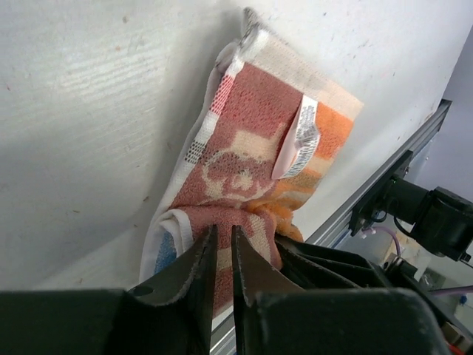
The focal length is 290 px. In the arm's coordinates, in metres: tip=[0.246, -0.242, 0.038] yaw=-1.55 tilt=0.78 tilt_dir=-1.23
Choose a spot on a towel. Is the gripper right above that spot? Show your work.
Towel: at (222, 186)
Where the gripper would land: (221, 224)
Gap right in the image ≈ 0.009 m
Gap up in the image ≈ 0.015 m
Image right, in the arm's axes = (cos(yaw), sin(yaw)) = (cos(-1.55), sin(-1.55)) = (0.021, -1.000)
Image up, in the arm's axes = (-sin(yaw), cos(yaw)) = (1.000, 0.021)
Move = gap right * image right + gap up * image up = 0.009 * (0.021, -1.000) + 0.015 * (1.000, 0.021) = (0.015, -0.009) m
Goal = tip + move = (0.246, -0.242) + (0.015, -0.009) = (0.261, -0.251) m
Distance to move = sqrt(0.015^2 + (-0.009)^2) = 0.017 m
Lined up (within 0.02 m)? 0.017 < 0.02, so yes
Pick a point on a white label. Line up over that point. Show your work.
White label: at (307, 136)
Where the gripper would land: (221, 224)
Gap right in the image ≈ 0.062 m
Gap up in the image ≈ 0.032 m
Image right, in the arm's axes = (cos(yaw), sin(yaw)) = (cos(-1.55), sin(-1.55)) = (0.021, -1.000)
Image up, in the arm's axes = (-sin(yaw), cos(yaw)) = (1.000, 0.021)
Move = gap right * image right + gap up * image up = 0.062 * (0.021, -1.000) + 0.032 * (1.000, 0.021) = (0.033, -0.061) m
Goal = tip + move = (0.246, -0.242) + (0.033, -0.061) = (0.279, -0.303) m
Distance to move = sqrt(0.033^2 + (-0.061)^2) = 0.069 m
Lined up to begin with (within 0.02 m)? 0.069 >= 0.02, so no
